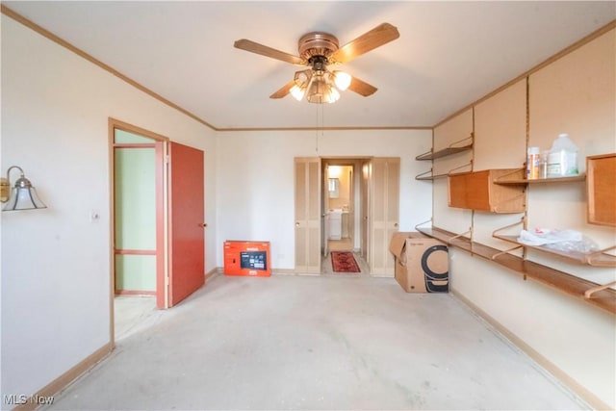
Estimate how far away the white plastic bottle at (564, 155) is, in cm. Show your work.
Edge pixels: (562, 133), (562, 176)
Real size ≈ 30.6 cm
Apparent size = 176 - 133 = 43 px
Focal length ≈ 260 px
Depth = focal length × real size / apparent size = 260 × 30.6 / 43 = 185.0 cm
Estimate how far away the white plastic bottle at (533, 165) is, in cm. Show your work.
Edge pixels: (533, 146), (533, 179)
Real size ≈ 25.6 cm
Apparent size = 179 - 146 = 33 px
Depth = focal length × real size / apparent size = 260 × 25.6 / 33 = 201.7 cm
